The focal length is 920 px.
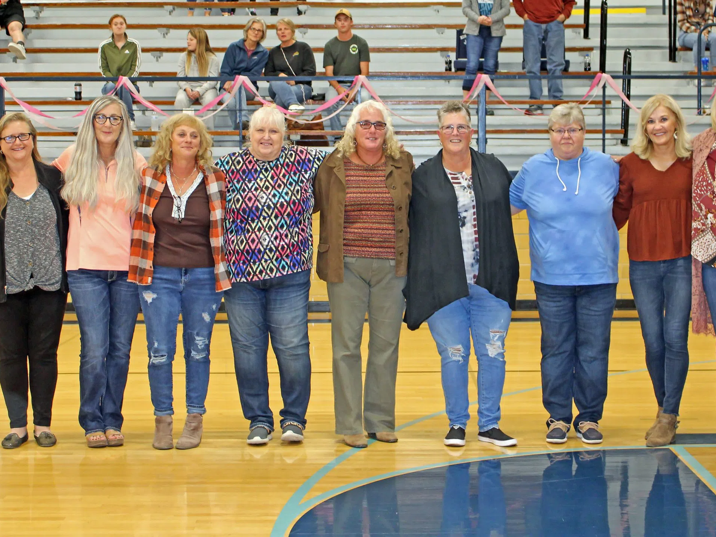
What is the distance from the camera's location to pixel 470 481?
138 inches

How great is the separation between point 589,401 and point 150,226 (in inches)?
79.8

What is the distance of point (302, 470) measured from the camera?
12.1 ft

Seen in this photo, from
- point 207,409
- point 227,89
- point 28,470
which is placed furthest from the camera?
point 227,89

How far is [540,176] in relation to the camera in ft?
12.8

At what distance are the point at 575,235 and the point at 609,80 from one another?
442cm

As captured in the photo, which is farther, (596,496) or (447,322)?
(447,322)

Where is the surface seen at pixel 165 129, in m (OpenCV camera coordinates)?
(-0.81, -0.58, 3.87)

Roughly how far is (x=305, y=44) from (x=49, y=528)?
631cm

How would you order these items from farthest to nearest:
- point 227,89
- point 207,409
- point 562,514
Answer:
1. point 227,89
2. point 207,409
3. point 562,514

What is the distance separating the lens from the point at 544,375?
4033 millimetres

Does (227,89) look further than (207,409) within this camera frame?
Yes

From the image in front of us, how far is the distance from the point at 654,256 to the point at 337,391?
1465 millimetres

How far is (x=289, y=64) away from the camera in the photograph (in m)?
8.58

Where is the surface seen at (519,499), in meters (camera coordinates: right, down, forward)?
(0.58, 0.83, 3.30)

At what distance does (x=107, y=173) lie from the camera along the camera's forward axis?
3.90 metres

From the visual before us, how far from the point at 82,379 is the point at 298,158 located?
133 cm

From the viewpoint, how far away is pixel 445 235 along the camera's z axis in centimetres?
382

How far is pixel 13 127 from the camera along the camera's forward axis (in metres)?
3.88

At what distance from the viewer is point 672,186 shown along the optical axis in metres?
3.84

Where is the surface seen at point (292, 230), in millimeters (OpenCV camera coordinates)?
(-274, -159, 3849)

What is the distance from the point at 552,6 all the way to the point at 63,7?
6650 millimetres
